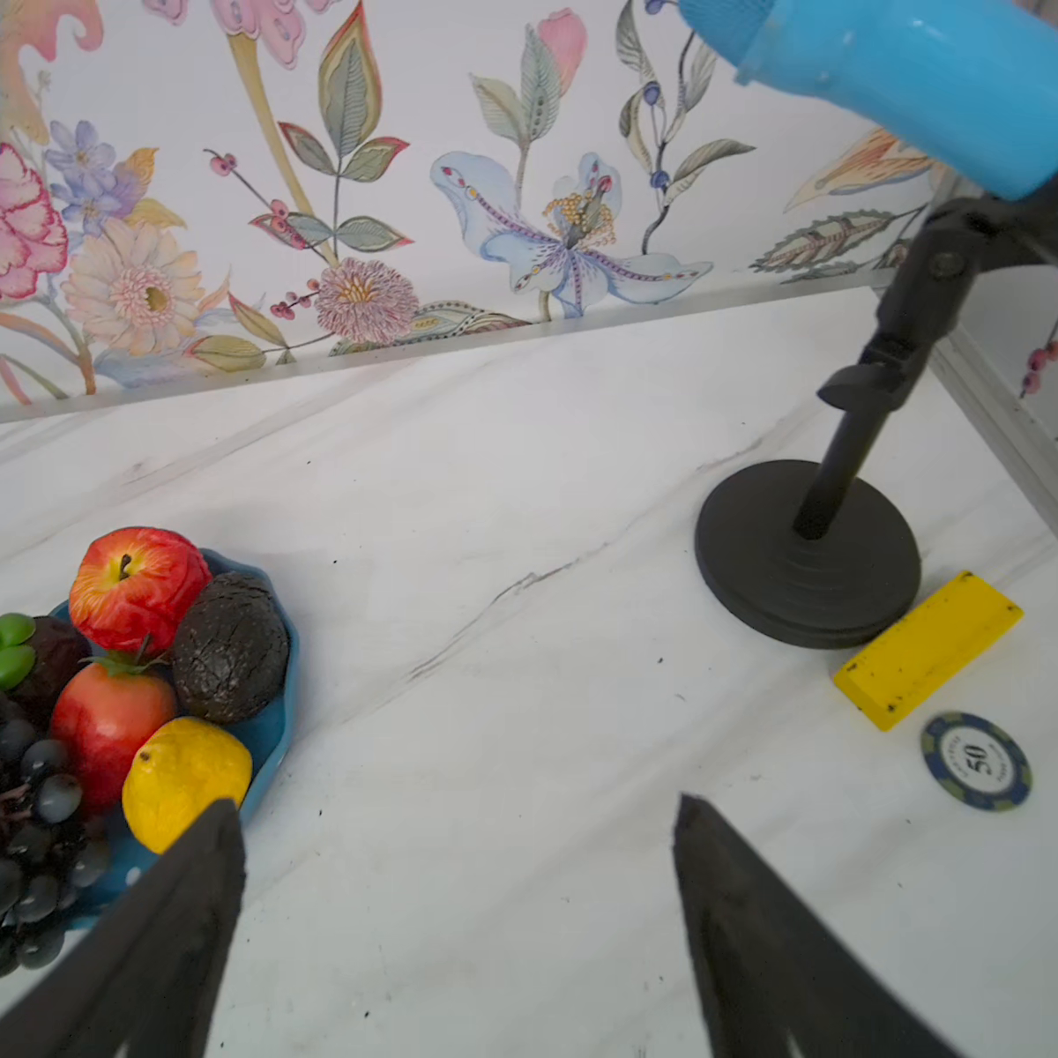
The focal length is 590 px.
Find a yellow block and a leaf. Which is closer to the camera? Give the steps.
Yellow block: at (966, 614), depth ≈ 29.4 cm
Leaf: at (302, 141), depth ≈ 42.0 cm
Compare the depths: 29.4 < 42.0
Closer: yellow block
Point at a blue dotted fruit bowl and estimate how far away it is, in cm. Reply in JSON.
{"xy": [261, 733], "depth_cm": 32.5}
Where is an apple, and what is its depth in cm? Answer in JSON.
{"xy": [144, 575], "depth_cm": 32.5}
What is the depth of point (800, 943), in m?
0.065
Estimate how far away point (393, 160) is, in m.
0.430
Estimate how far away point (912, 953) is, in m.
0.238
